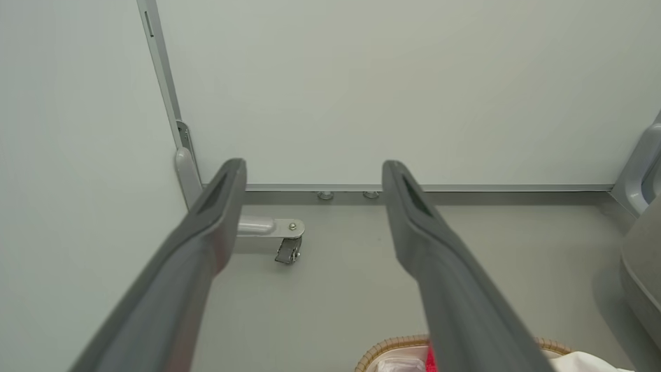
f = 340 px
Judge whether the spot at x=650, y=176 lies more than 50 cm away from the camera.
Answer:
Yes
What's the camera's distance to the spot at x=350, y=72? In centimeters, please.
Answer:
59.2 cm
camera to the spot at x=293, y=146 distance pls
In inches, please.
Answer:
26.9 in
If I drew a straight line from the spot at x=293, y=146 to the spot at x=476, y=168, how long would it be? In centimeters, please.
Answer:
39.0 cm
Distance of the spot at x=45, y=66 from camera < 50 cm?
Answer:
Yes
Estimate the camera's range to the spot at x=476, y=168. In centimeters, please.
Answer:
74.6 cm
